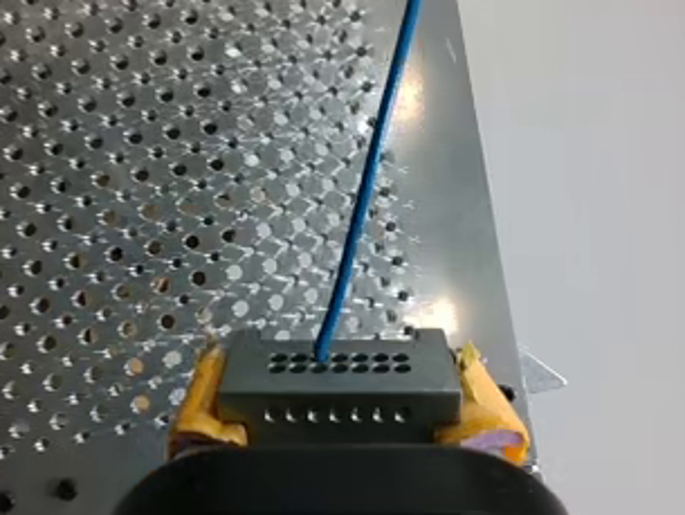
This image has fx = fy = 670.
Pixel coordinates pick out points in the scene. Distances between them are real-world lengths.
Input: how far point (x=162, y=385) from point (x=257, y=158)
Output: About 13.2 centimeters
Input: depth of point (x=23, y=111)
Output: About 35.0 centimeters
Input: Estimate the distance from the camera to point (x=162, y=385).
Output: About 35.3 centimeters
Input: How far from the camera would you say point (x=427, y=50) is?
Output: About 39.2 centimeters
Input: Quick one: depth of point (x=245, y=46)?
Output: About 37.2 centimeters
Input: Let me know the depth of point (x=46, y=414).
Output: About 34.2 centimeters
